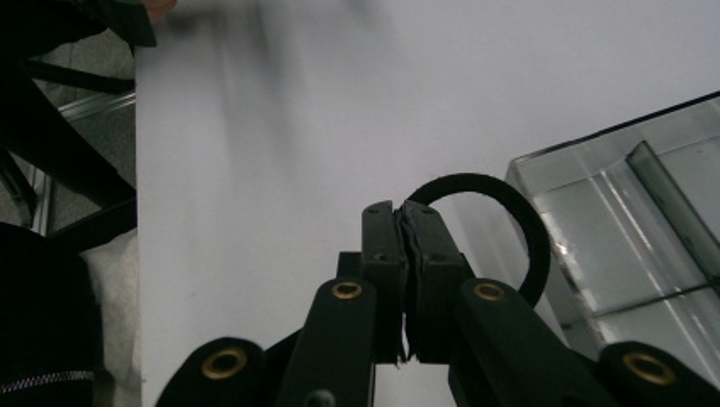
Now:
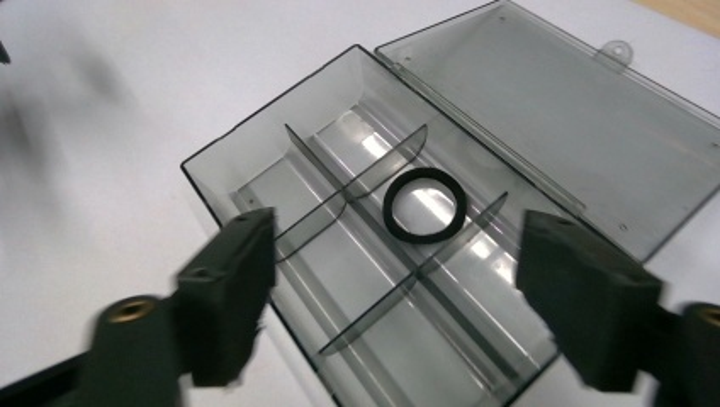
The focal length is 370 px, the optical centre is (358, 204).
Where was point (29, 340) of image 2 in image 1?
[248, 279]
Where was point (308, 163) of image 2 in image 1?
[632, 197]
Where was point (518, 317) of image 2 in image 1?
out of view
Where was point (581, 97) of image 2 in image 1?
out of view
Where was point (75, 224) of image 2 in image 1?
[308, 164]
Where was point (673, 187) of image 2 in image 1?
out of view
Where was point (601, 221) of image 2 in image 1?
out of view
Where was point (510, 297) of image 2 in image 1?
out of view
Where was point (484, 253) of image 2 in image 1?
out of view
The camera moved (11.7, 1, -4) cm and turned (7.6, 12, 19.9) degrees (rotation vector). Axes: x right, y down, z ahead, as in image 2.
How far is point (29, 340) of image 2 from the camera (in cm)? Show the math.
In image 1: (248, 279)
Lens distortion: small
Corrected for the turn = (248, 279) rotated by (-7.6, -12, -19.9) degrees = (198, 392)
Shift in x = 198 - 29 = 169 px
Pixels from centre = 198 - 358 = -160 px
Depth = (focal length · move right - pixels from centre · move ahead) / shift = (370 · 11.7 - (-160) · (-4)) / 169 = (4329 - 640) / 169 = 3689 / 169 = 21.8 cm
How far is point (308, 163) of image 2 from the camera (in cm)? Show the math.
In image 1: (632, 197)
Lens distortion: small
Corrected for the turn = (632, 197) rotated by (-7.6, -12, -19.9) degrees = (518, 174)
Shift in x = 518 - 308 = 210 px
Pixels from centre = 518 - 358 = 160 px
Depth = (focal length · move right - pixels from centre · move ahead) / shift = (370 · 11.7 - 160 · (-4)) / 210 = (4329 - (-640)) / 210 = 4969 / 210 = 23.7 cm
